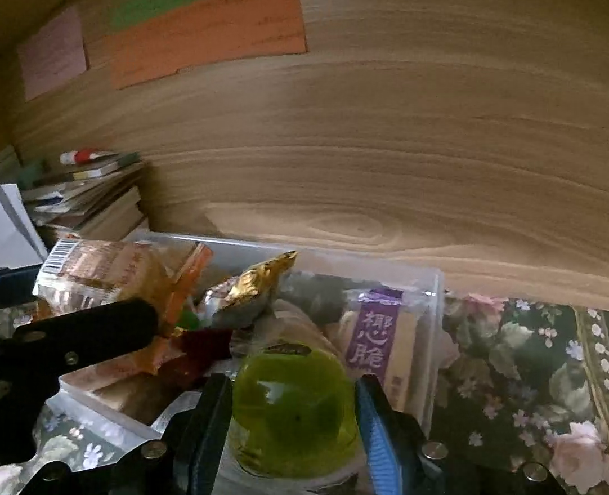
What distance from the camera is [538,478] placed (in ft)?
0.179

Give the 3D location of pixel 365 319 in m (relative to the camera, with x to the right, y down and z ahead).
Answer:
(0.034, 0.039, 0.191)

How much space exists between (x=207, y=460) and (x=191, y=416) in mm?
16

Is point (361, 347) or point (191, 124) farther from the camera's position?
point (191, 124)

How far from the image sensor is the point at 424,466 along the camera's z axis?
6.5 centimetres

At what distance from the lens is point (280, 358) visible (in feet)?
0.368

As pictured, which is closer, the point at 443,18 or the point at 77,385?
the point at 77,385

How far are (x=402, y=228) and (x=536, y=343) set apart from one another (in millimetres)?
147

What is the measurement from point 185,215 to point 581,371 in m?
0.401

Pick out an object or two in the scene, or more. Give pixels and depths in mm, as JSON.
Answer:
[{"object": "purple-labelled packet", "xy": [374, 344], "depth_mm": 176}, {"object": "green jelly cup", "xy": [292, 411], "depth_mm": 103}, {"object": "gold packet", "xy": [256, 282], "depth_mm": 194}, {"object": "floral cloth", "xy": [554, 389], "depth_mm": 192}]

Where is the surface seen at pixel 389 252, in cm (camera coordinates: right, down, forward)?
(7.5, 0.3, 30.2)

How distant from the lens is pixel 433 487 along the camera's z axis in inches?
2.32

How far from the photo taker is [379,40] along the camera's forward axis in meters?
0.212

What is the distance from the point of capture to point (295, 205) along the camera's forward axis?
0.310m

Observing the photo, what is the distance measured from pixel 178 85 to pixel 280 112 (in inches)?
3.94

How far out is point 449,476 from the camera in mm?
58

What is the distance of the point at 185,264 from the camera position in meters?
0.133

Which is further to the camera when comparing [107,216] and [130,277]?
[107,216]
